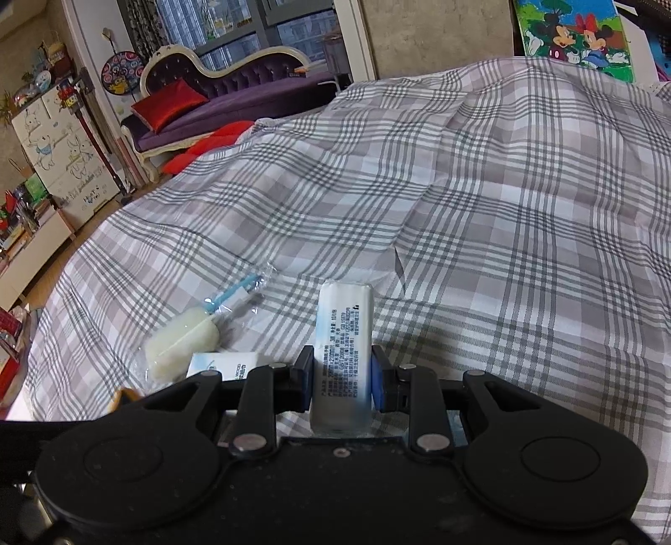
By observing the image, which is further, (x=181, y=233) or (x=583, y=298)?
(x=181, y=233)

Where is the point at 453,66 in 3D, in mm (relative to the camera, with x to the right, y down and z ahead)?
(233, -448, 525)

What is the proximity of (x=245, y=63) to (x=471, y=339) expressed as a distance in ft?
6.428

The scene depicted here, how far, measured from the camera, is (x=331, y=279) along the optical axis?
288 millimetres

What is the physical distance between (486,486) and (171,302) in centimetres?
36.1

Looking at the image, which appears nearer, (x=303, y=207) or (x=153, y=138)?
(x=303, y=207)

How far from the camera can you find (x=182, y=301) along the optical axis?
1.068ft

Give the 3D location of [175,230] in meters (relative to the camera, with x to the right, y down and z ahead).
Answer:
(-0.227, -0.064, 0.375)

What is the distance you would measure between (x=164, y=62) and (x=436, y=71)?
2029 mm

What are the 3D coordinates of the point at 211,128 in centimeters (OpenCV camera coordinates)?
(-63.7, -71.4, 128.8)

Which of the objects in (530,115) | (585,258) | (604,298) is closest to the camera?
(604,298)

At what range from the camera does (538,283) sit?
0.753 ft

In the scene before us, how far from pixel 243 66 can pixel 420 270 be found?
188.2 centimetres

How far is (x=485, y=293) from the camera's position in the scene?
23.5 centimetres

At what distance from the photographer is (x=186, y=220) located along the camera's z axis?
1.275 ft

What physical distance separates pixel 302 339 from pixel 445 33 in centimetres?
64.7

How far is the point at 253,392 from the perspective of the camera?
0.252 ft

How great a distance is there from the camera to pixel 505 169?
319mm

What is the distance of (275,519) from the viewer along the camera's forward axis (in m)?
0.037

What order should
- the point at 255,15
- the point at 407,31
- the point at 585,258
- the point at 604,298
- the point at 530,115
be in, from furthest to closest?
1. the point at 255,15
2. the point at 407,31
3. the point at 530,115
4. the point at 585,258
5. the point at 604,298

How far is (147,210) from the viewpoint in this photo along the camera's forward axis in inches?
19.93

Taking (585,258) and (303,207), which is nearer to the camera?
(585,258)

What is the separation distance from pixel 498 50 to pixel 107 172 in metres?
2.631
